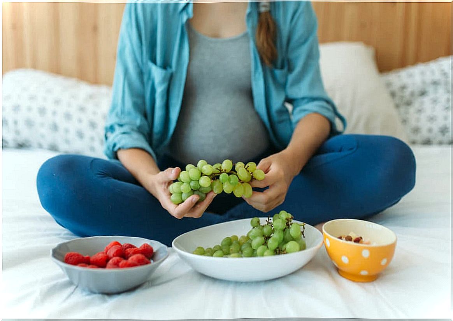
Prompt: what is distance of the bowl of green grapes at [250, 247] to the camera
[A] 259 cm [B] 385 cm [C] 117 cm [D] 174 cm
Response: C

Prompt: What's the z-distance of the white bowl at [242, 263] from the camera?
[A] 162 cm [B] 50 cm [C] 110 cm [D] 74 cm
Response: C

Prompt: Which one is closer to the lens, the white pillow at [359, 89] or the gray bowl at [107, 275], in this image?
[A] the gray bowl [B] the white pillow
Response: A

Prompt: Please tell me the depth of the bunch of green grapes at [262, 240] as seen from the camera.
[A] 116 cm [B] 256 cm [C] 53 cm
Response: A

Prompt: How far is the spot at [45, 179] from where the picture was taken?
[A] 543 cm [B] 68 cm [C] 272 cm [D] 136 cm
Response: D

